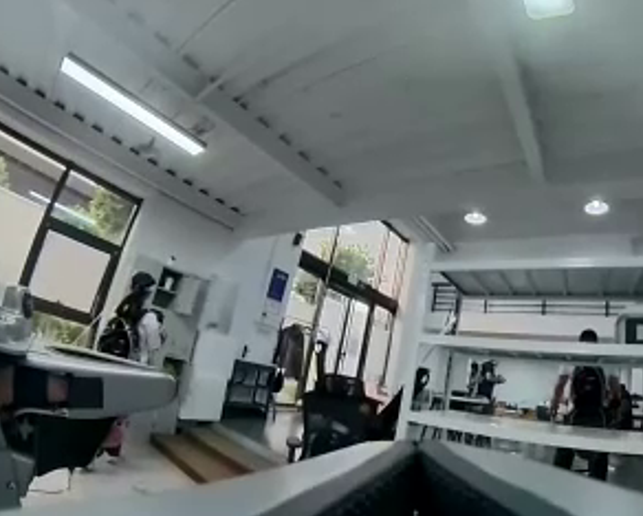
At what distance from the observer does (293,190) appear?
369.0cm

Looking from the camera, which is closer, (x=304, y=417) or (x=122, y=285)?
(x=304, y=417)

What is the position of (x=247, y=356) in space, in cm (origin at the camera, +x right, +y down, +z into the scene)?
(-108.1, 137.1, 474.9)

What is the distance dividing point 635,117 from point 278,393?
5178 millimetres

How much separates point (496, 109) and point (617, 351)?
1599 millimetres

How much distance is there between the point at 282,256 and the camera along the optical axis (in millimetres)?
5287

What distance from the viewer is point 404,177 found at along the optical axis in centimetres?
286.2

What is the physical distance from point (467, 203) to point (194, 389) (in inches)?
136.84

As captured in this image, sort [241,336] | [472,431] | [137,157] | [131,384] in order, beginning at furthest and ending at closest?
[241,336] > [137,157] > [472,431] > [131,384]

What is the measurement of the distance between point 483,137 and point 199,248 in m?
3.679

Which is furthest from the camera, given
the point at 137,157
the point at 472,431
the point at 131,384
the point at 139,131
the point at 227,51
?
the point at 137,157

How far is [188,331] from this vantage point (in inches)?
152.10

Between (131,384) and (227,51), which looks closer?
(131,384)

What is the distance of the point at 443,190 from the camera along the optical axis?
104.34 inches

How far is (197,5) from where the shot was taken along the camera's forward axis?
1753 millimetres

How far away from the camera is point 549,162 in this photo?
1.999 m

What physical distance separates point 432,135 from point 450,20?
92.5 centimetres

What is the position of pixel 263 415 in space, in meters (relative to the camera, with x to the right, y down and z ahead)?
(-0.918, 2.241, 4.648)

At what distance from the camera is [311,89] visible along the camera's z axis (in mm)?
2199

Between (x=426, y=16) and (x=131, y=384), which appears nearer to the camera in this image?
(x=131, y=384)

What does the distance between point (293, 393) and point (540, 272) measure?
4495mm

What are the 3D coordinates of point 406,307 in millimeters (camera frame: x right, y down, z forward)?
(1566, 935, 6071)

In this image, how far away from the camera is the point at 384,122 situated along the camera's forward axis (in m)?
2.298
